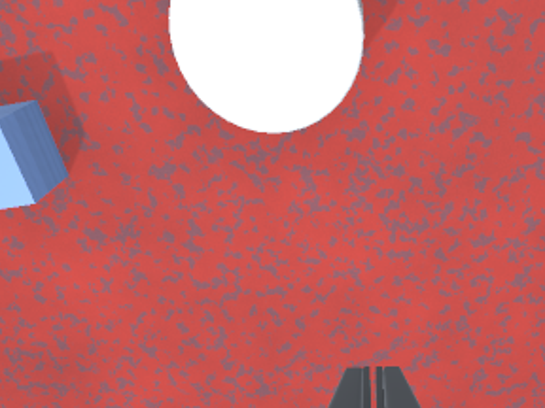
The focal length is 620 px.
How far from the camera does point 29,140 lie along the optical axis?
237mm

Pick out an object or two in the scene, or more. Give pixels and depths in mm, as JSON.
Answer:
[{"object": "cylinder", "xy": [267, 27], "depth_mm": 195}]

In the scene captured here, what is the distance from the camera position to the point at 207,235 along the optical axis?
0.259 meters

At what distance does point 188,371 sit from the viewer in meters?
0.287

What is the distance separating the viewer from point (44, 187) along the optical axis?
23.9 cm

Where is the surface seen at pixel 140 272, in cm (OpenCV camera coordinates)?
(-5.4, 3.1, 27.0)

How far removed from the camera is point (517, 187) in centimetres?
23.4

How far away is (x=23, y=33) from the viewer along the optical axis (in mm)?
239

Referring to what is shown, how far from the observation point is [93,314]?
0.281 meters

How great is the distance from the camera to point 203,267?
0.265 m
